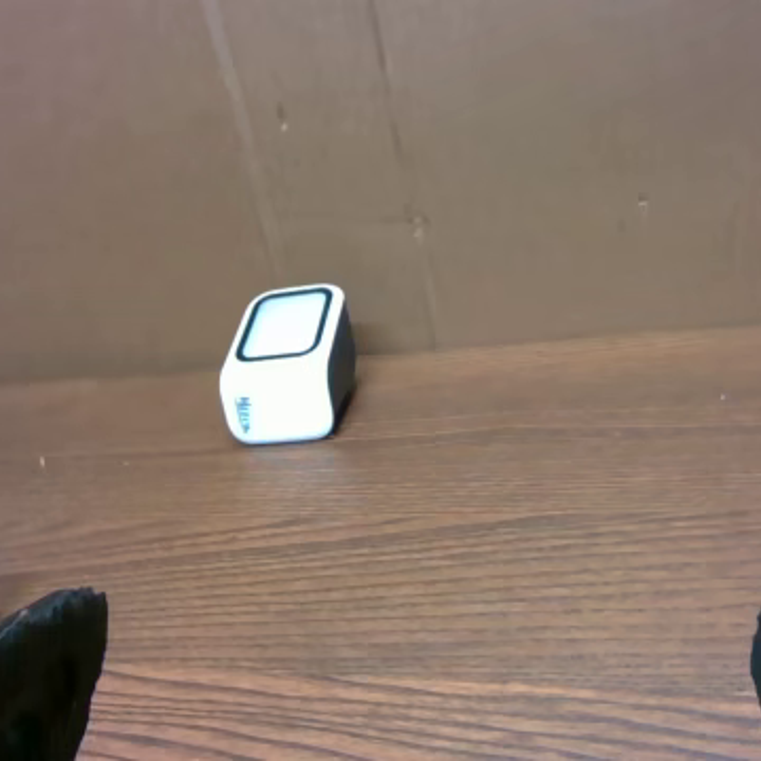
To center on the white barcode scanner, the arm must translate left.
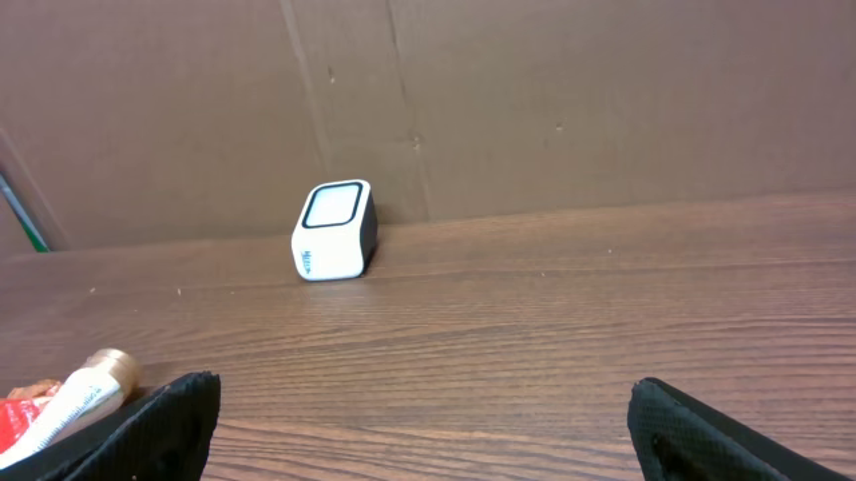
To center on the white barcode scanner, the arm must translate left.
